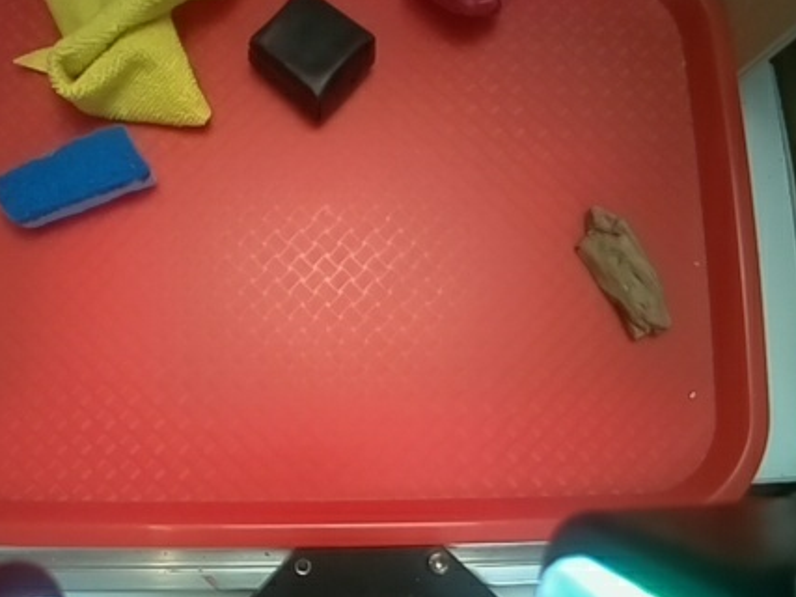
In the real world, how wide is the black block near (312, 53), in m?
0.048
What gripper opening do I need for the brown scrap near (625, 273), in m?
0.025
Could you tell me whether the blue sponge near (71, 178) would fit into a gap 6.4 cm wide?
Yes.
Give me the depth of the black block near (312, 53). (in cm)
26.9
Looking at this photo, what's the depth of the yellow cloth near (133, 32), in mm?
263
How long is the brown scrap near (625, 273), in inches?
2.6
